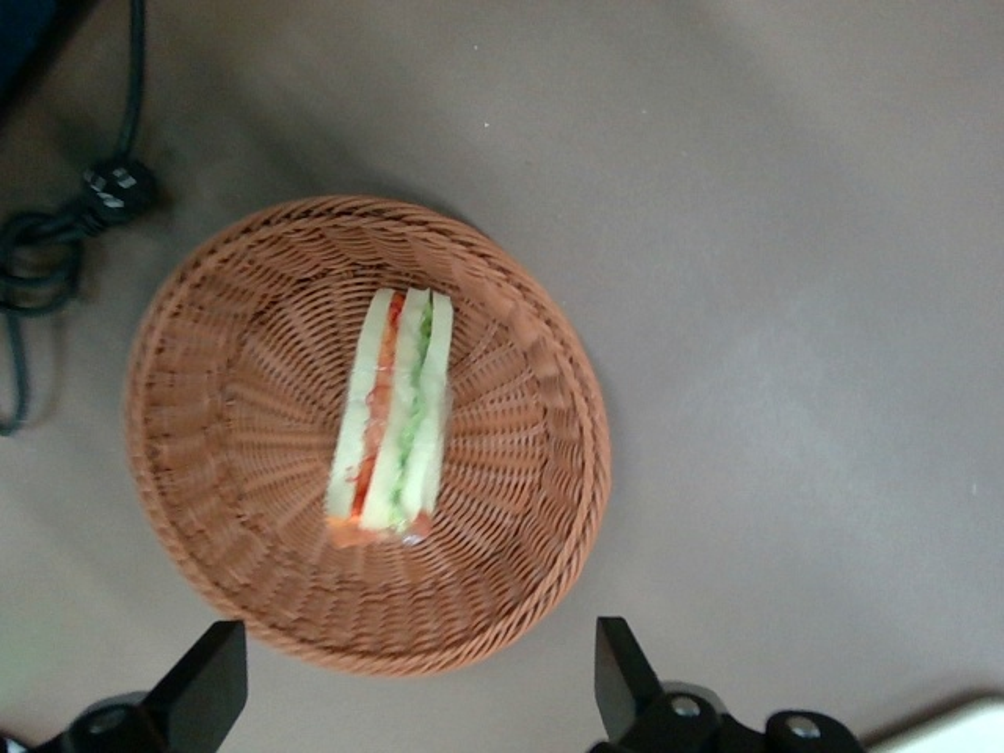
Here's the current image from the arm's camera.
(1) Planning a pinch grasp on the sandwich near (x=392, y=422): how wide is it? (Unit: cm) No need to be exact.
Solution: 5 cm
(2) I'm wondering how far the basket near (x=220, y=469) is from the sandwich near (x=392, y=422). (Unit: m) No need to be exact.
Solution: 0.17 m
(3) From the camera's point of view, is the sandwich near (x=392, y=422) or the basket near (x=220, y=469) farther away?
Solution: The basket
